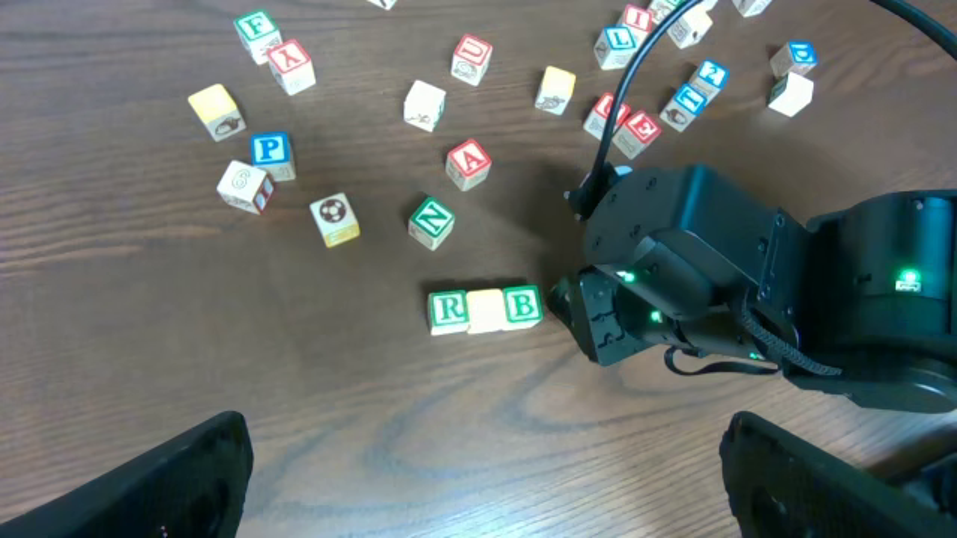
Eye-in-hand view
Q1. What's the 3D distance the pale yellow-faced cube @ <557, 88> to the pale yellow cube @ <486, 301> (cm)? Just the number.
A1. 23

Q2. Measured side to side, is the pale yellow cube @ <486, 301> larger than 1 cm? Return a boolean.
A2. True

Q3. please estimate depth for the pale yellow cube @ <486, 301>
Report lengths in cm. Just the number.
A3. 39

